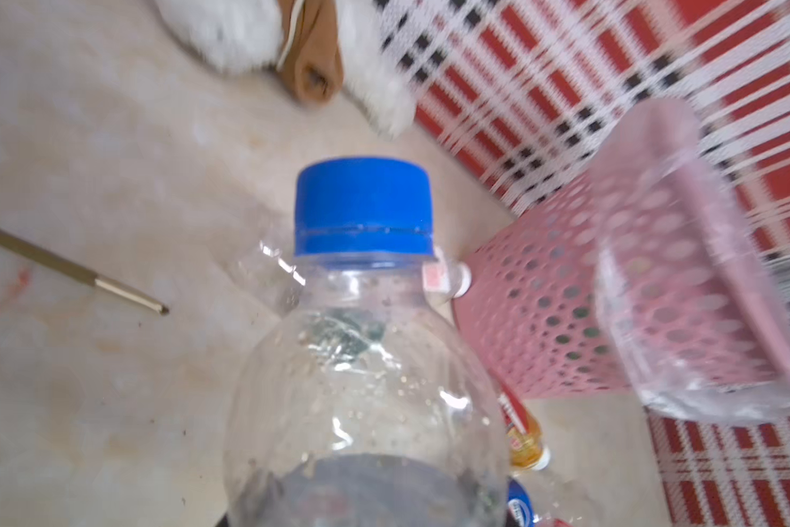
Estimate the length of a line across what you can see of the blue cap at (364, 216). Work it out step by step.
True size ~ 1.9 cm
Endpoints: (364, 157), (364, 252)
Size in the image = 252 - 157 = 95 px
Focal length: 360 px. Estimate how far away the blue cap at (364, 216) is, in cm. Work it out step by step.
Distance = focal length * true size / size in the image = 360 * 1.9 / 95 = 7.2 cm
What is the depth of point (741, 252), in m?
0.243
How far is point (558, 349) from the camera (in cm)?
35.6
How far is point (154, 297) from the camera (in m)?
0.251
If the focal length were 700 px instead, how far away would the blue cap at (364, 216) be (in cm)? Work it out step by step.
Distance = focal length * true size / size in the image = 700 * 1.9 / 95 = 14.0 cm
